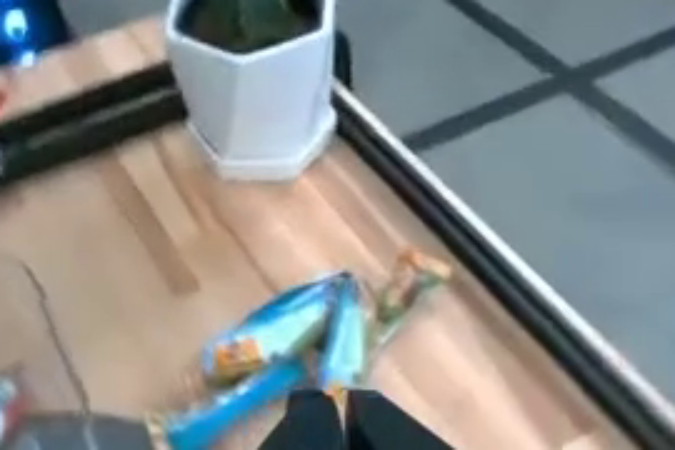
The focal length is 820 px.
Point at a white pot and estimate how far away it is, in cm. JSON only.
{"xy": [263, 121], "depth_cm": 65.6}
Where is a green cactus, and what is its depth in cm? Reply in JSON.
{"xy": [246, 21], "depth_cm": 62.3}
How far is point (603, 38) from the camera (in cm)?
223.5
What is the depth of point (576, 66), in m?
2.159
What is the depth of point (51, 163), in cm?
74.2
